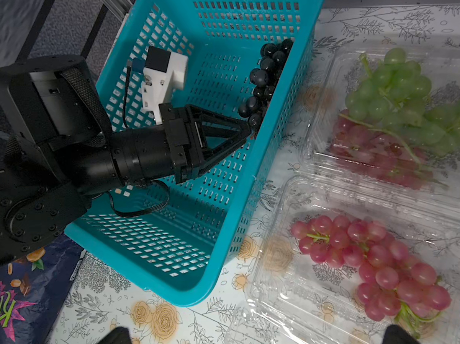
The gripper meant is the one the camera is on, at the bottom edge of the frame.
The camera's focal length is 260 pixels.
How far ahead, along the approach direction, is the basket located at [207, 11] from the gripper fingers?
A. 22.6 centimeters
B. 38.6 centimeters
B.
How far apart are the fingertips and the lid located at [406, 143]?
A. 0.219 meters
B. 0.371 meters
A.
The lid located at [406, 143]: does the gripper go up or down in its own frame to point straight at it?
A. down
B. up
B.
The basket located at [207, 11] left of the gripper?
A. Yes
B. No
A.
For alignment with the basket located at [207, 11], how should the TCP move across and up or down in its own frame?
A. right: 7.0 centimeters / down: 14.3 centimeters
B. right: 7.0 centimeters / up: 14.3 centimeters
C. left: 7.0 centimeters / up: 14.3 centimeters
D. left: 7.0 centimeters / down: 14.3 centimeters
C.
